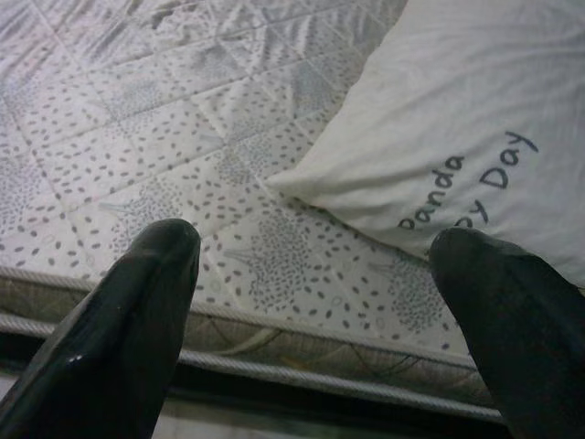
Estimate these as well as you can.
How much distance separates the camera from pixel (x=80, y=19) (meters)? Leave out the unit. 0.55
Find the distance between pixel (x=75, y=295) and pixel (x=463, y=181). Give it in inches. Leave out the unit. 15
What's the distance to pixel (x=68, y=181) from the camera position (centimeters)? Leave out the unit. 41
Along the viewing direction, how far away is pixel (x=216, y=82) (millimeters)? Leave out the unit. 522
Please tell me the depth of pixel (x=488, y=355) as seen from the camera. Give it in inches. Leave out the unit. 3
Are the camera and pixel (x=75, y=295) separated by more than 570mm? No
